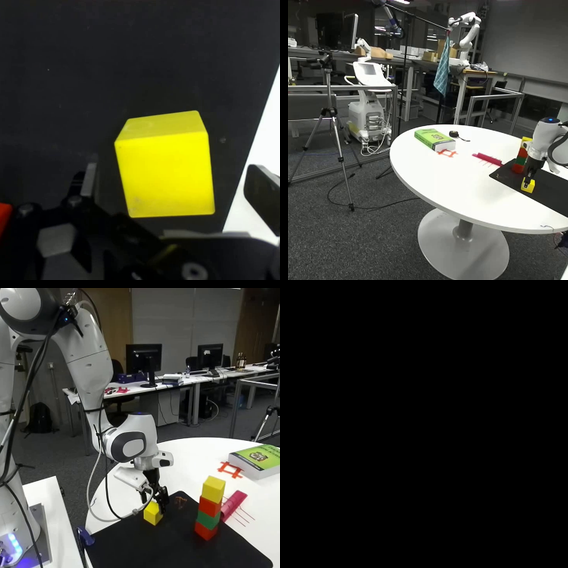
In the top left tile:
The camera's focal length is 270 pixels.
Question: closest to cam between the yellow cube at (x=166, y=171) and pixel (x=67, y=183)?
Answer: the yellow cube at (x=166, y=171)

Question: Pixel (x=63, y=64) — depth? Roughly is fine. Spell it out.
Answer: eighteen centimetres

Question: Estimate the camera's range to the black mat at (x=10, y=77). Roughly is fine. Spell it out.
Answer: nineteen centimetres

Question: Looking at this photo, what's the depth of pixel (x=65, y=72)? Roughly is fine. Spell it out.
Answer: eighteen centimetres

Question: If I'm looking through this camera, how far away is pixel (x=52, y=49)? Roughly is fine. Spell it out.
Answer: eighteen centimetres

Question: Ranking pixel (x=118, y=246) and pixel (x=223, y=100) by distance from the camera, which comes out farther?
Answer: pixel (x=223, y=100)

